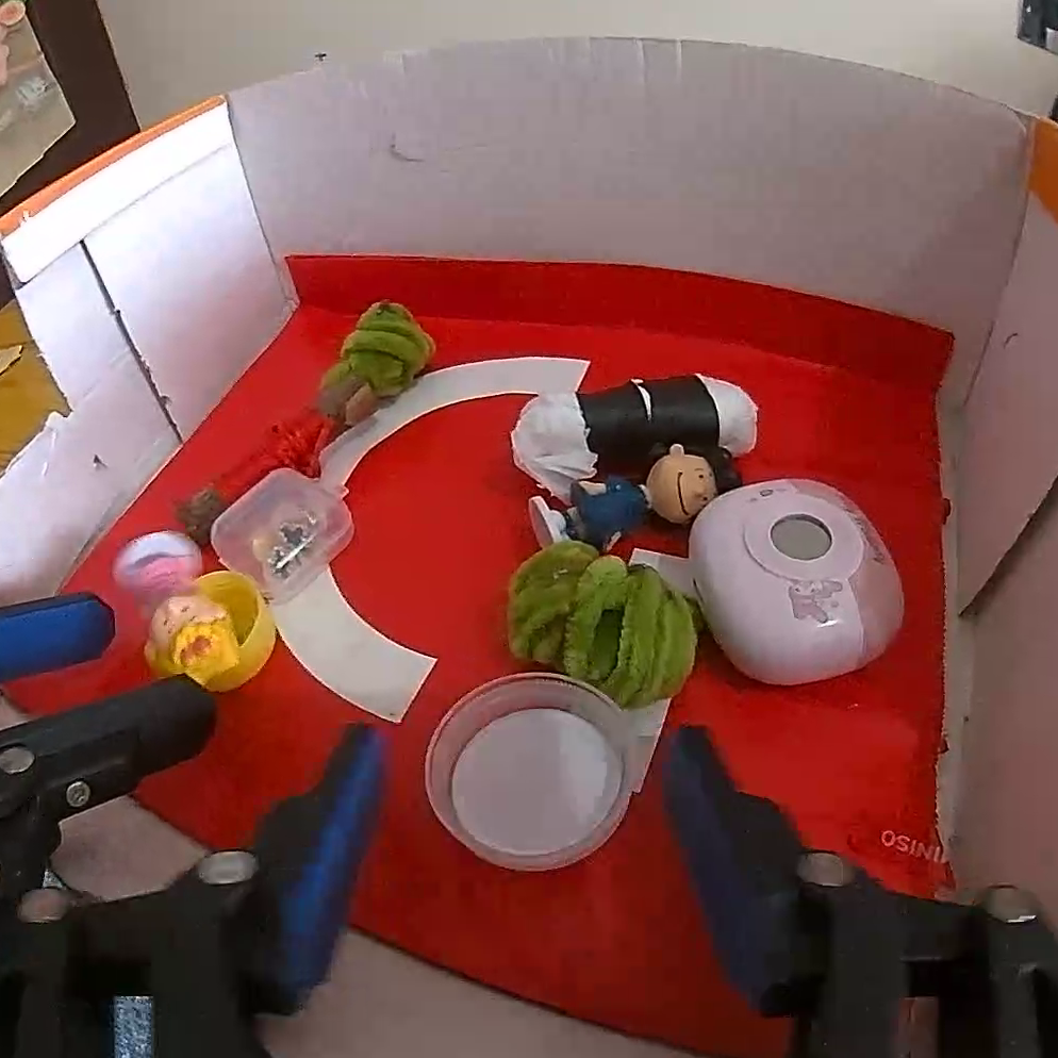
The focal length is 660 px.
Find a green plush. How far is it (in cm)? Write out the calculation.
Position in the image: (606, 621)
Edge pixels: (511, 579), (692, 663)
Apparent span = sqrt((692 - 511)^2 + (663 - 579)^2) = 200 px
Real span ≈ 4.3 cm
Depth = focal length * real span / apparent span = 660 * 4.3 / 200 = 14.2 cm
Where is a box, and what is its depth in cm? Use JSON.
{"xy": [724, 150], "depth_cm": 15.8}
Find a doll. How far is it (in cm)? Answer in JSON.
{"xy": [682, 481], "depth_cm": 15.7}
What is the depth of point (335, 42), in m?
1.00
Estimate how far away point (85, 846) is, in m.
0.13
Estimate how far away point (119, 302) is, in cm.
18.3
